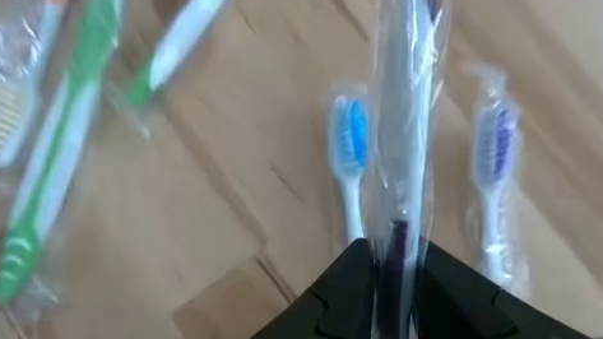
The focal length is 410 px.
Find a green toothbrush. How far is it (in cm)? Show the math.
Location: (63, 134)
Opposite edges: (45, 120), (85, 135)
Span in pixels = √((85 − 45)² + (135 − 120)²) = 43 px
Real span ≈ 1.5 cm
Depth = focal length × real span ÷ span in pixels = 410 × 1.5 ÷ 43 = 14.3 cm
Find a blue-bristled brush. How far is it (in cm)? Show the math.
Location: (349, 116)
Opposite edges: (330, 169), (365, 169)
Span in pixels = 365 − 330 = 35 px
Real span ≈ 1.3 cm
Depth = focal length × real span ÷ span in pixels = 410 × 1.3 ÷ 35 = 15.2 cm
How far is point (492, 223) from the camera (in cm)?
15.2
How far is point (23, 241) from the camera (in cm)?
14.4
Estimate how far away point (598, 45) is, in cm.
16.8
